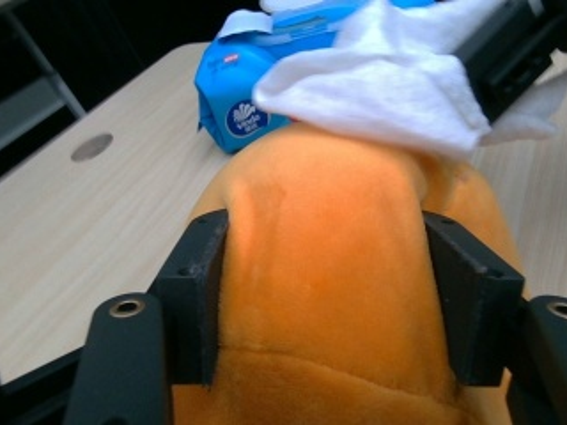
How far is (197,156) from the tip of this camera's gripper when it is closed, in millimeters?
254

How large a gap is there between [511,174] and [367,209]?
0.192 meters

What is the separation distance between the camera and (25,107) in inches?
68.39

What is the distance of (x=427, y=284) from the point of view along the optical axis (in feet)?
0.265

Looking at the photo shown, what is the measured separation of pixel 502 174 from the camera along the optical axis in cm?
23.2

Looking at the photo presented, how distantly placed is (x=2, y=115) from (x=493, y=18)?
206.2 cm

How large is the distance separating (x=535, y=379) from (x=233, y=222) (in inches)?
2.51

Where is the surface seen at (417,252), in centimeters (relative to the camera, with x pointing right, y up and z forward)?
(2.9, -0.9, 8.2)

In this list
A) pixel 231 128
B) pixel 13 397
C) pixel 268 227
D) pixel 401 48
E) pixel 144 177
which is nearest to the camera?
pixel 13 397

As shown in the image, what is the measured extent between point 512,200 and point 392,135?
0.500 feet

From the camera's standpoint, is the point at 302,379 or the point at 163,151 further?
the point at 163,151

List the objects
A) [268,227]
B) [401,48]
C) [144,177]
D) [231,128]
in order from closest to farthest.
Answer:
[268,227], [401,48], [231,128], [144,177]

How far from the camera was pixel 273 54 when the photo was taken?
286 millimetres

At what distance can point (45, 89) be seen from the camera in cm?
178.3

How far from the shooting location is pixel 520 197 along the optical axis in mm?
217

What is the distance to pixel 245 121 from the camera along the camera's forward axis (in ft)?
0.992

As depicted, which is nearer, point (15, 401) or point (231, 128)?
point (15, 401)

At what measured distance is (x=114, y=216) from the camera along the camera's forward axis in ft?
1.039

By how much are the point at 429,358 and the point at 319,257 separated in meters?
0.030

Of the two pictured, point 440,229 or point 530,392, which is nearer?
point 530,392

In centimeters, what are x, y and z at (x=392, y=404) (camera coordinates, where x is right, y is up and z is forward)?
(2.0, -3.6, 7.2)

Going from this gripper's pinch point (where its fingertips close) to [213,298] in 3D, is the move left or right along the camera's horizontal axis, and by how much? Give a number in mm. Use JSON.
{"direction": "left", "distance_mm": 24}

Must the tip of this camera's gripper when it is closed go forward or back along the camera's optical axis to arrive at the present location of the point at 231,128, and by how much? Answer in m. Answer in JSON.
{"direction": "forward", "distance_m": 0.194}

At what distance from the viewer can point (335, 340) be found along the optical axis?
0.243ft

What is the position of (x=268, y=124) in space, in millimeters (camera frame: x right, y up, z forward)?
(-12, 69, 303)

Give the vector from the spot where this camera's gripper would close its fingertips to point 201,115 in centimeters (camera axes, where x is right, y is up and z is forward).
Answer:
(-7.7, 8.5, 19.6)

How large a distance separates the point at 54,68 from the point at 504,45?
2.065 m
